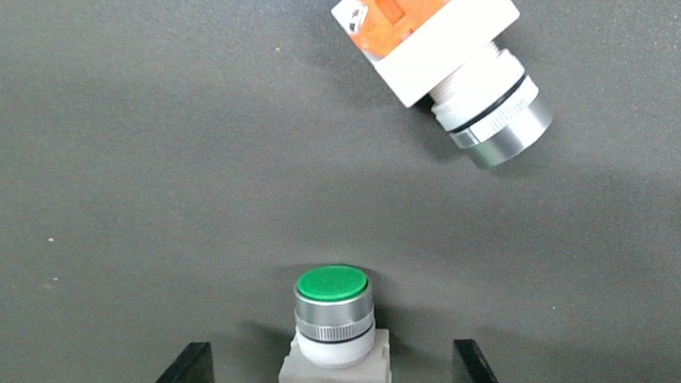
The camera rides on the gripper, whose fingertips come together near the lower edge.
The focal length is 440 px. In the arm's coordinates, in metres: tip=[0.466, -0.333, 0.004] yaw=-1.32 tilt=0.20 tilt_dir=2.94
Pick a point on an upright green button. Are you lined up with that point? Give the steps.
Upright green button: at (335, 360)
Going straight down, the gripper lands at: (334, 372)
Gap right in the image ~ 0.003 m
Gap up in the image ~ 0.016 m
Image right, in the arm's axes = (cos(yaw), sin(yaw)) = (cos(-1.32), sin(-1.32)) = (0.248, -0.969)
Image up, in the arm's axes = (-sin(yaw), cos(yaw)) = (0.969, 0.248)
Move = gap right * image right + gap up * image up = 0.003 * (0.248, -0.969) + 0.016 * (0.969, 0.248) = (0.016, 0.001) m
Goal = tip + move = (0.466, -0.333) + (0.016, 0.001) = (0.482, -0.332) m
Distance to move = sqrt(0.016**2 + 0.001**2) = 0.016 m
Lined up (within 0.02 m)? 0.016 < 0.02, so yes
